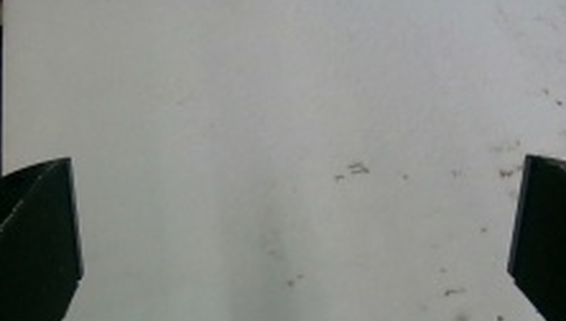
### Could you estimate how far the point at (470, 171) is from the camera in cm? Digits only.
25.3

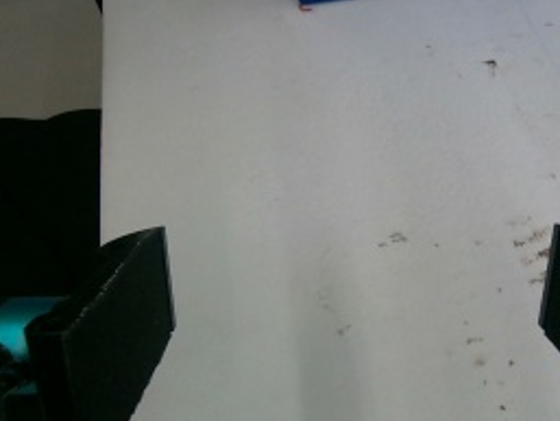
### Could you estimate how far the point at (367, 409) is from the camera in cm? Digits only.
21.6

